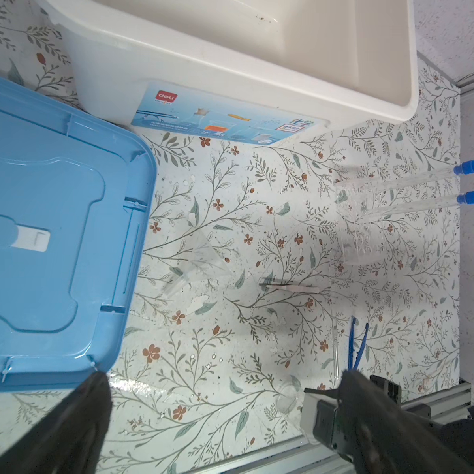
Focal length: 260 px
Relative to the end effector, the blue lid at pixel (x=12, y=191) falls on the left.
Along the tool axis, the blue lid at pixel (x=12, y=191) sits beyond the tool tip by 174 millimetres.
